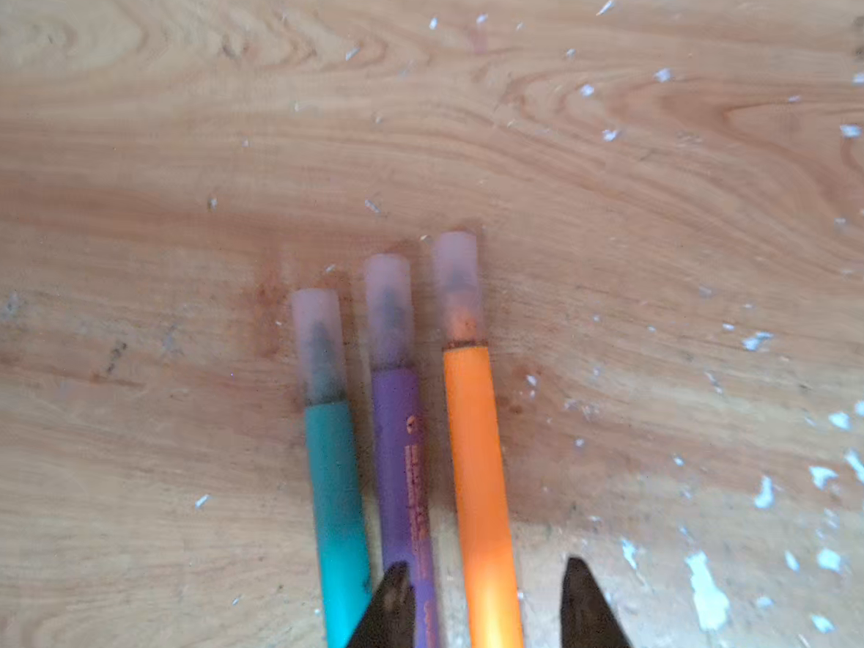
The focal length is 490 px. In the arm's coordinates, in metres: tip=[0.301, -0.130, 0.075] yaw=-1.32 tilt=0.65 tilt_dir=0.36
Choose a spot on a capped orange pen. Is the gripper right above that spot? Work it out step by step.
Capped orange pen: at (477, 479)
Where the gripper would land: (487, 524)
Error right in the picture ≈ -0.003 m
Error up in the picture ≈ 0.012 m
Picture right, in the arm's axes = (cos(yaw), sin(yaw)) = (cos(-1.32), sin(-1.32)) = (0.248, -0.969)
Picture up, in the arm's axes = (-sin(yaw), cos(yaw)) = (0.969, 0.248)
Move = error right * picture right + error up * picture up = -0.003 * (0.248, -0.969) + 0.012 * (0.969, 0.248) = (0.011, 0.006) m
New position = tip + move = (0.301, -0.130) + (0.011, 0.006) = (0.312, -0.124) m
Distance to move = sqrt(0.011^2 + 0.006^2) = 0.013 m
Lined up (within 0.02 m)? 0.013 < 0.02, so yes
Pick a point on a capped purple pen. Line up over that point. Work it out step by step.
Capped purple pen: at (400, 464)
Where the gripper would land: (487, 524)
Error right in the picture ≈ -0.027 m
Error up in the picture ≈ 0.016 m
Picture right, in the arm's axes = (cos(yaw), sin(yaw)) = (cos(-1.32), sin(-1.32)) = (0.248, -0.969)
Picture up, in the arm's axes = (-sin(yaw), cos(yaw)) = (0.969, 0.248)
Move = error right * picture right + error up * picture up = -0.027 * (0.248, -0.969) + 0.016 * (0.969, 0.248) = (0.009, 0.030) m
New position = tip + move = (0.301, -0.130) + (0.009, 0.030) = (0.310, -0.100) m
Distance to move = sqrt(0.009^2 + 0.030^2) = 0.031 m
Lined up to begin with (within 0.02 m)? 0.031 >= 0.02, so no
